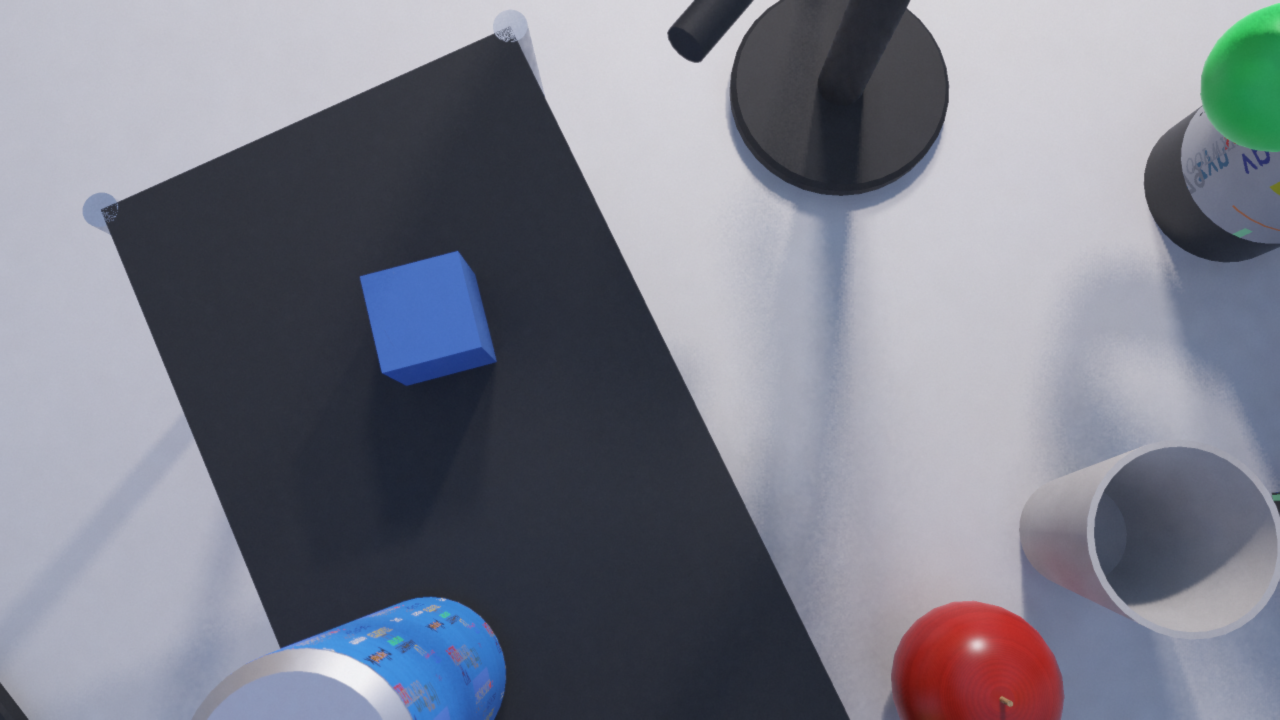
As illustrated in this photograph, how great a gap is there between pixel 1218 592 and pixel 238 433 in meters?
0.42

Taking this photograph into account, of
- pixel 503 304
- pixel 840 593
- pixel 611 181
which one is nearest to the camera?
pixel 503 304

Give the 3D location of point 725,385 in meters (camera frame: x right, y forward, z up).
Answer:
(0.047, 0.546, -0.014)

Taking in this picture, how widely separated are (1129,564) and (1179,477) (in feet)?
0.24

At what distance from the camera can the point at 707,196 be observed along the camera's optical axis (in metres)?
0.56

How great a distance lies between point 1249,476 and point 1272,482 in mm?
137

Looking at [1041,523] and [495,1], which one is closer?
[1041,523]

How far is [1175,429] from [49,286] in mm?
634

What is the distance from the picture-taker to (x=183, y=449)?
54.2 cm

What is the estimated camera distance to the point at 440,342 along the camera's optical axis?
1.055ft

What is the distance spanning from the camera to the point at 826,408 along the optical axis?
544 millimetres

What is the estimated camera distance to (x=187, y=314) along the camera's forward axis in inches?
14.07

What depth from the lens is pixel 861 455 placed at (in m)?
0.54

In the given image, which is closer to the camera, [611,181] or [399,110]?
[399,110]

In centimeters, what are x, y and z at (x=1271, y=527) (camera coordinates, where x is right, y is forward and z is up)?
(27.3, 42.6, -7.2)

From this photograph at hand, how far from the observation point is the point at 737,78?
0.56 meters

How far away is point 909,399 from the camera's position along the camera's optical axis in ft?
1.79
